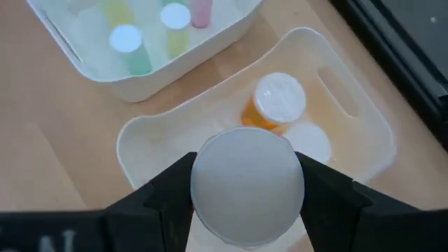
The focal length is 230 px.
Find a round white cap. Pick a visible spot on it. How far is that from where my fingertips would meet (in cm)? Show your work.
Where the fingertips would meet: pixel (244, 163), depth: about 10.9 cm
Round white cap: pixel (175, 14), depth: about 20.1 cm
Forward = object depth - fingertip depth = 20.1 - 10.9 = 9.2 cm
Right of the fingertips: about -5.3 cm
Down from the fingertips: about -11.7 cm
Total distance = sqrt(forward^2 + right^2 + down^2) = sqrt(9.2^2 + (-5.3)^2 + (-11.7)^2) = 15.8 cm
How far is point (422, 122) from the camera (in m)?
0.291
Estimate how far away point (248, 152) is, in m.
0.090
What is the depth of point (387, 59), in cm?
28.9
